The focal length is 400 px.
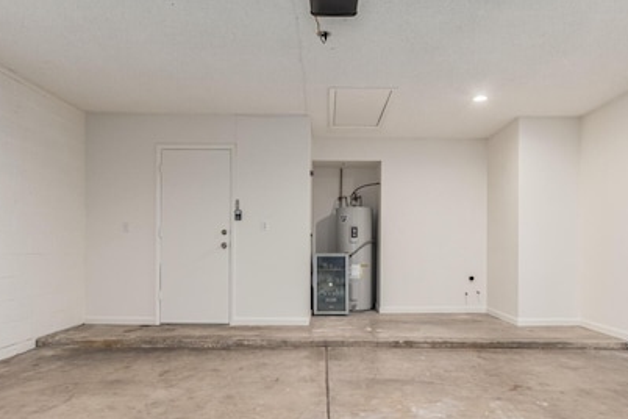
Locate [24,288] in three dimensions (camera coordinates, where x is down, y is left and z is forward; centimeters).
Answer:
(75, 269, 377)

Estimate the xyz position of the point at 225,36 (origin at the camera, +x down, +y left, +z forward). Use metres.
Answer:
(-1.22, 0.63, 3.03)

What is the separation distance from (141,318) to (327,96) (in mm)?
3232

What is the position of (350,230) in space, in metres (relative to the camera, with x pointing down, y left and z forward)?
(0.32, -0.52, 5.54)

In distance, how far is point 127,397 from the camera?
2.63 meters

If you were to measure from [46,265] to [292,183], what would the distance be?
266cm

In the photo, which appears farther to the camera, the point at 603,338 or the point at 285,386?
the point at 603,338

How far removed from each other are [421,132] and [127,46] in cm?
355

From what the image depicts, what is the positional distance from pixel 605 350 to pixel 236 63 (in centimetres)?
427

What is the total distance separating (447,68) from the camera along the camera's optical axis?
11.3 feet

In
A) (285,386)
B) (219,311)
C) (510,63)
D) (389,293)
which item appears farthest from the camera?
(389,293)

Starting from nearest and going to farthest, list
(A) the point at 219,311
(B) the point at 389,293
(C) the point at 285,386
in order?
(C) the point at 285,386
(A) the point at 219,311
(B) the point at 389,293

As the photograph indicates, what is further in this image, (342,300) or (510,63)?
(342,300)

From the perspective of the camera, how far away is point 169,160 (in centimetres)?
478

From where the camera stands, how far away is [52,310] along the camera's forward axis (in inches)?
162

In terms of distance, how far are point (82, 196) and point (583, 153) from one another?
5.78 metres

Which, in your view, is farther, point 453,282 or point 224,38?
point 453,282

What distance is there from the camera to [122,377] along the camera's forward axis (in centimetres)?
306

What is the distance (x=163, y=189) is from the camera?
4.75 meters

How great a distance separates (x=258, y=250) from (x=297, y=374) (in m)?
1.84

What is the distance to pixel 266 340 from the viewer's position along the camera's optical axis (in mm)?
3871

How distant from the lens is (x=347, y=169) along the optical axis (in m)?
6.17

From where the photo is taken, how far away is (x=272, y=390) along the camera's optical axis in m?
2.74
